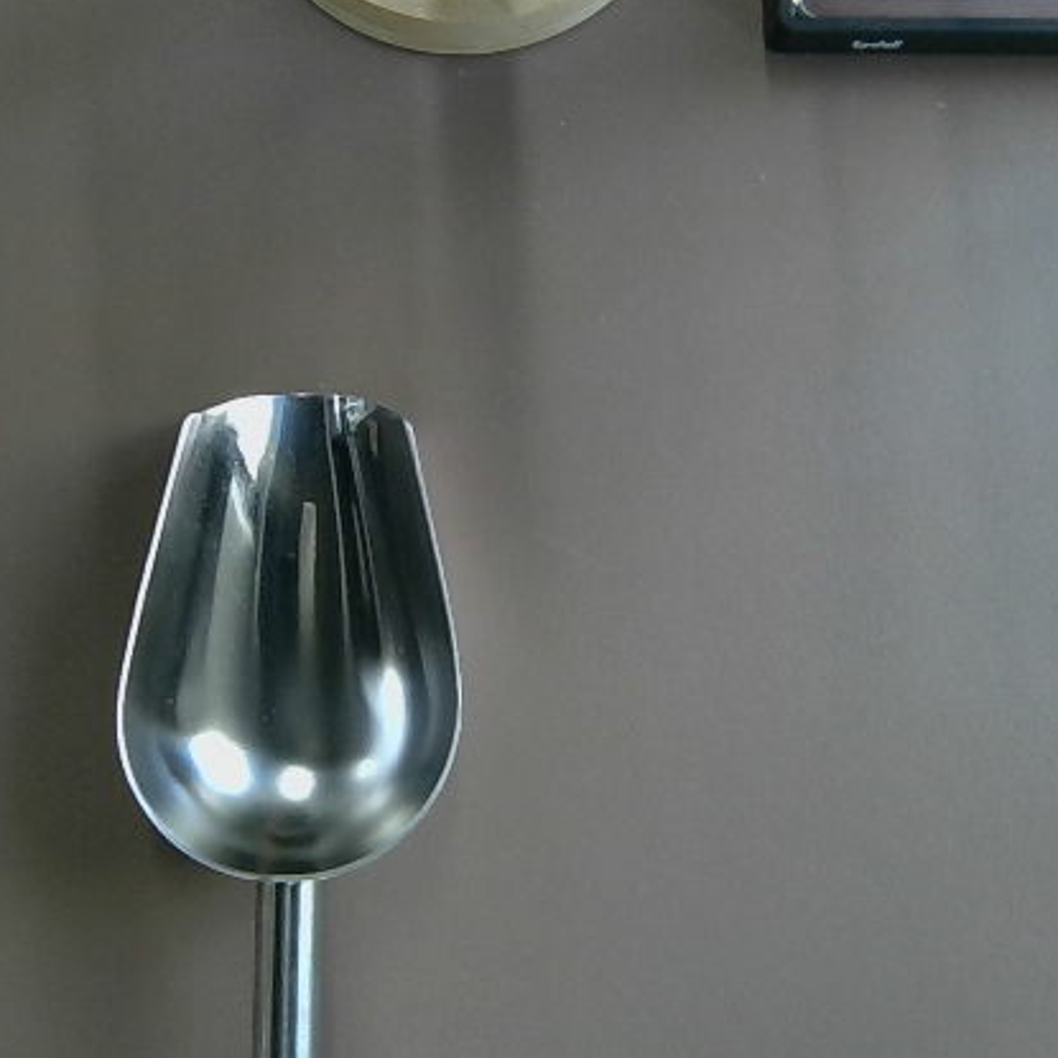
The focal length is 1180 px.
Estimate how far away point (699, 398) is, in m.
0.375
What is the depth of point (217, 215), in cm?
37.8
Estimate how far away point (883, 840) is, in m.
0.367
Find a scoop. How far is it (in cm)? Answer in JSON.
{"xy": [294, 689], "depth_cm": 33.8}
